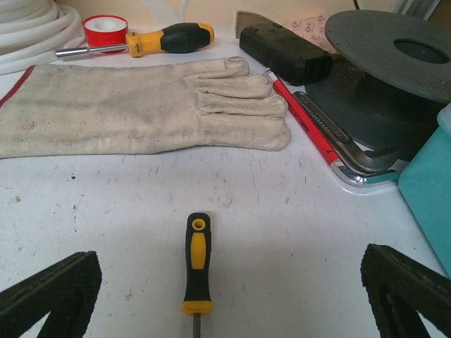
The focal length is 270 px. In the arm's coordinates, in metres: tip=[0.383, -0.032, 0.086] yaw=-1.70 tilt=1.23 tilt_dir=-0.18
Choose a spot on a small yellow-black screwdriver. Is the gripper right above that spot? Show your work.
Small yellow-black screwdriver: at (196, 264)
Going straight down, the gripper lands at: (208, 317)
Offset right in the image ≈ -0.008 m
Offset up in the image ≈ 0.026 m
Image right, in the arm's axes = (cos(yaw), sin(yaw)) = (cos(-1.70), sin(-1.70)) = (-0.129, -0.992)
Image up, in the arm's axes = (-sin(yaw), cos(yaw)) = (0.992, -0.129)
Move = offset right * image right + offset up * image up = -0.008 * (-0.129, -0.992) + 0.026 * (0.992, -0.129) = (0.027, 0.005) m
New position = tip + move = (0.383, -0.032) + (0.027, 0.005) = (0.410, -0.027) m
Length of the move = sqrt(0.027^2 + 0.005^2) = 0.027 m
Lined up (within 0.02 m)? 0.027 >= 0.02, so no
